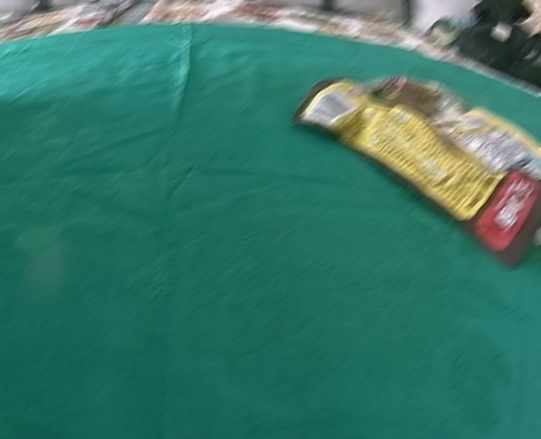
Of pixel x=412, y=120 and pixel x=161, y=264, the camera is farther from pixel x=412, y=120.
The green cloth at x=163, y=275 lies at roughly 5.9 in from the camera.
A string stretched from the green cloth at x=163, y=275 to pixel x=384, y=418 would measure 3.6 in.
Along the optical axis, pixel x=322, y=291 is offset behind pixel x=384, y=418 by 1.5 in.
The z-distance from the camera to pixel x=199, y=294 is 5.7 in.
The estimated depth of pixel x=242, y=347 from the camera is 5.1 in.
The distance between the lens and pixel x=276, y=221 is 7.2 in.
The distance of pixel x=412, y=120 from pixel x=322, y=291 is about 5.8 in.
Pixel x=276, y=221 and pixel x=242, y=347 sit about 2.7 in from each other.
